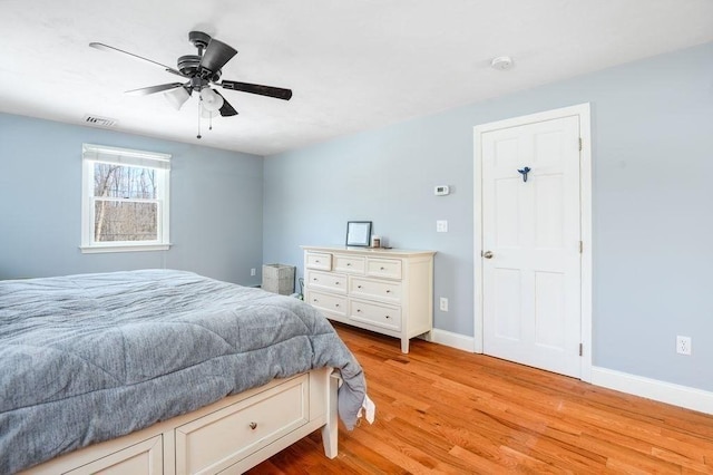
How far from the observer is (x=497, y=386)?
2.53 metres

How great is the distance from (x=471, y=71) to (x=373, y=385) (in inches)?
93.3

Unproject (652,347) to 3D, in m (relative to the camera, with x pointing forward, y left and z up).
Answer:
(2.35, -1.96, -0.73)

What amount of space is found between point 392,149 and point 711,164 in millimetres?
2479

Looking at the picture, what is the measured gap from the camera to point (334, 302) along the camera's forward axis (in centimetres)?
379

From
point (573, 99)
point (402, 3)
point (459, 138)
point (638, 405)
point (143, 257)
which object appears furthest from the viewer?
point (143, 257)

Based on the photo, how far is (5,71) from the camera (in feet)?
8.45

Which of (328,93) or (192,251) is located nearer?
(328,93)

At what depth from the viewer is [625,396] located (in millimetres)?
2373

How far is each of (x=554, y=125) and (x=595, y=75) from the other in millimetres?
404

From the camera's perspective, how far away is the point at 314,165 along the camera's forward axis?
4.75 metres

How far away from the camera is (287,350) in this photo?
156cm

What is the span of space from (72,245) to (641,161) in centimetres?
529

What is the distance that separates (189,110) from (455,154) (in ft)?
8.47

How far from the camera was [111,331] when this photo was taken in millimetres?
1226

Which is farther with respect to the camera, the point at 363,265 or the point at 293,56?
the point at 363,265

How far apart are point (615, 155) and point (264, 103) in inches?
111

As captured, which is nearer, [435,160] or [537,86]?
[537,86]

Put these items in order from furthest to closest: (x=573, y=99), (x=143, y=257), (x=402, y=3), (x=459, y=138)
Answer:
1. (x=143, y=257)
2. (x=459, y=138)
3. (x=573, y=99)
4. (x=402, y=3)

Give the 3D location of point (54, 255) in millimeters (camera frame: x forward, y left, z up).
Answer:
(3791, 3232, -196)

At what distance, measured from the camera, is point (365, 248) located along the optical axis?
391cm

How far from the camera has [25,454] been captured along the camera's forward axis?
93 centimetres

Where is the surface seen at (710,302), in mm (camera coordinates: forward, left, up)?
(2164, -2158, -398)
